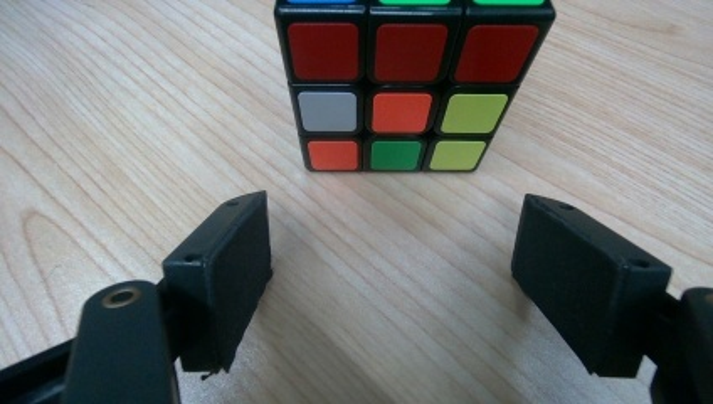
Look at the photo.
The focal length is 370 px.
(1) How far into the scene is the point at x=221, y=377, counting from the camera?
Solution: That's 90 millimetres.
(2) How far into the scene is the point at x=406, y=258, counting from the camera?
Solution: That's 105 millimetres.
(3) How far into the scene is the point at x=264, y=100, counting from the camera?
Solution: That's 135 millimetres.
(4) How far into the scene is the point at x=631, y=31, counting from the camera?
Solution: That's 153 millimetres.
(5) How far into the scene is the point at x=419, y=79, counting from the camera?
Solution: That's 84 millimetres.
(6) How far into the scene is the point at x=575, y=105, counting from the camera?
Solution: That's 133 millimetres.
